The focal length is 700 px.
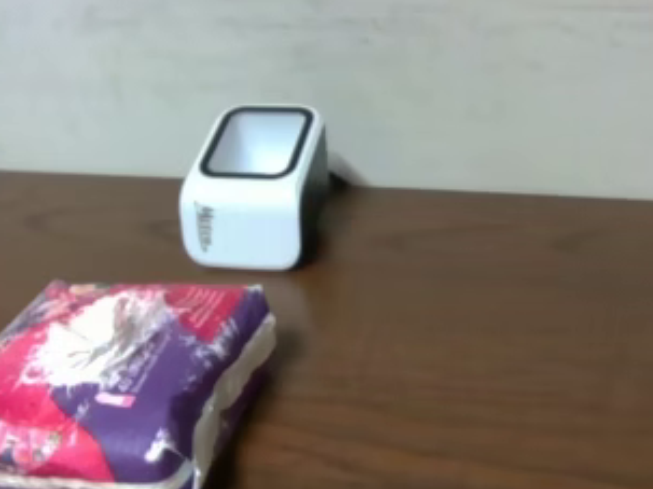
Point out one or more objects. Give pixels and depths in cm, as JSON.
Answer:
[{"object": "scanner", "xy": [253, 186], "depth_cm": 48.9}]

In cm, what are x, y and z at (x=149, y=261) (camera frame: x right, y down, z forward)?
(-12.9, 1.4, 54.0)

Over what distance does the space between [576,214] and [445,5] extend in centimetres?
19.2

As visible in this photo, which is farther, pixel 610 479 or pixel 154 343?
pixel 154 343

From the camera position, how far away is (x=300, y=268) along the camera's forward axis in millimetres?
508

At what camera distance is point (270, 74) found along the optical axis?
1.999ft

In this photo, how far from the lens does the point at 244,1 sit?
58.7 cm

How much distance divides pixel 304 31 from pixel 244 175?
155 millimetres

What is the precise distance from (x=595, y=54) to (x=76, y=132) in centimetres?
47.2

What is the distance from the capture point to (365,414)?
359 millimetres

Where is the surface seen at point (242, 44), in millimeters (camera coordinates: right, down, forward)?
(-67, -165, 605)

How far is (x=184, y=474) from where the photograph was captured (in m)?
0.294

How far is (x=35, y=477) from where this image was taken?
30.2 cm

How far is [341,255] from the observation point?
52.0 centimetres

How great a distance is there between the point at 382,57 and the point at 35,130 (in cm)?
35.0

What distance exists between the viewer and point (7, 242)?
0.588 metres

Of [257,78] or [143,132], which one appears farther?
[143,132]
